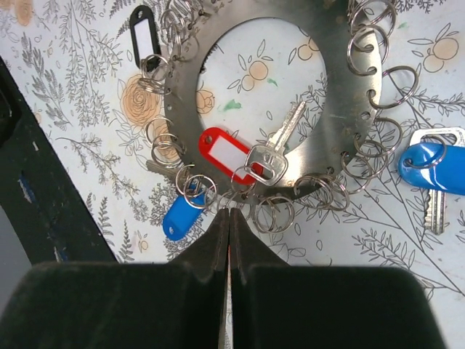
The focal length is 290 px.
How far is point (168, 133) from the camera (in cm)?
20.9
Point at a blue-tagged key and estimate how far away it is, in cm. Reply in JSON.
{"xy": [182, 216], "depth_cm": 21.0}
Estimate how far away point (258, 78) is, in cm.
17.6
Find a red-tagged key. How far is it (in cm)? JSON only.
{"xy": [219, 147], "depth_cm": 18.7}
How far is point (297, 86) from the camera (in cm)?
16.6
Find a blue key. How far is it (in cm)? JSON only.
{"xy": [445, 176], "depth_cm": 13.3}
